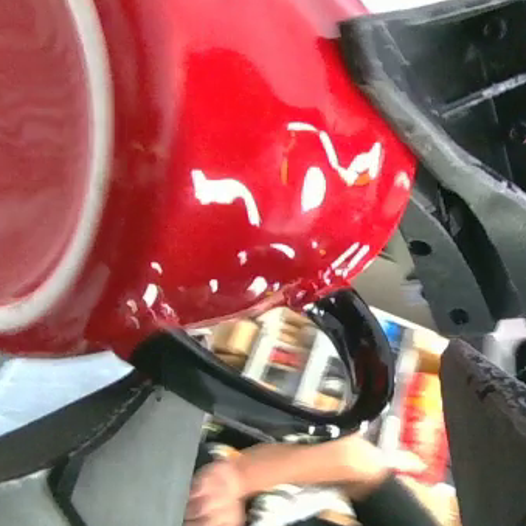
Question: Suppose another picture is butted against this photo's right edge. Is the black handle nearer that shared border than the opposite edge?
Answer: no

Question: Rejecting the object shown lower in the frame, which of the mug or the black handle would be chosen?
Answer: the mug

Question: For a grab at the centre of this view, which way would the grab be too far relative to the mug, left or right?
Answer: right

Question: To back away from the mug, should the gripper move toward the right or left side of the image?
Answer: right

